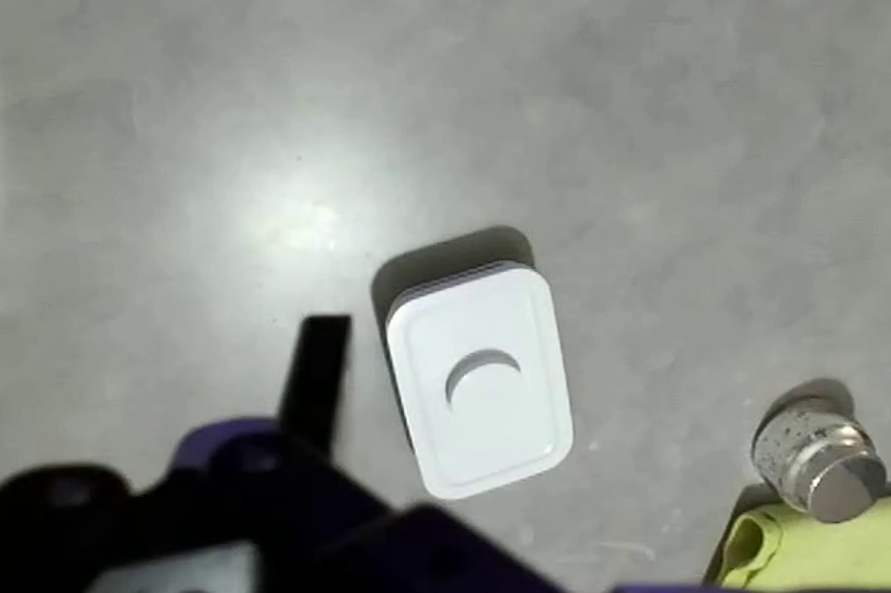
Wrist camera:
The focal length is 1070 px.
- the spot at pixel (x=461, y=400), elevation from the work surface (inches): 1.4
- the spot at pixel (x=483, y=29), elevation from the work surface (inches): 0.0
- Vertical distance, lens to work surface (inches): 22.7
